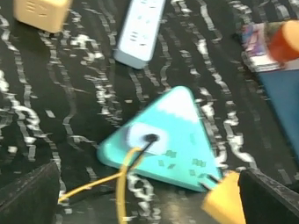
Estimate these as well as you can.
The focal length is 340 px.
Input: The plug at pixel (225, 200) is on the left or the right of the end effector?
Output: right
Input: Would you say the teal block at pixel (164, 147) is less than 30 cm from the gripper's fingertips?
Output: Yes.
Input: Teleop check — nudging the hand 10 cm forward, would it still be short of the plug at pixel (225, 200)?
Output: No.
